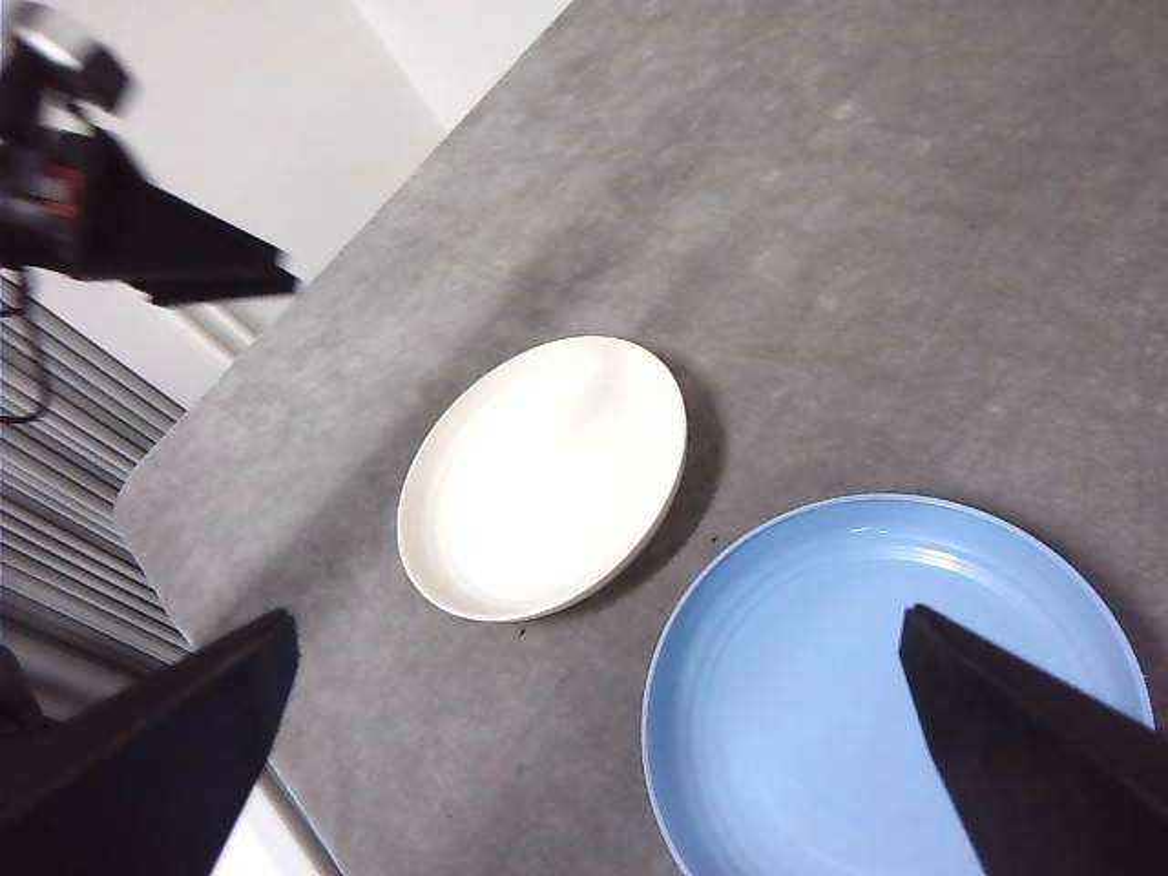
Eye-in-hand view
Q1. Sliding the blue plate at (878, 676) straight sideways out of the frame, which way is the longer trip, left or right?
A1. left

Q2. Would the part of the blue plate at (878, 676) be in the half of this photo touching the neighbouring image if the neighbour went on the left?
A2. no

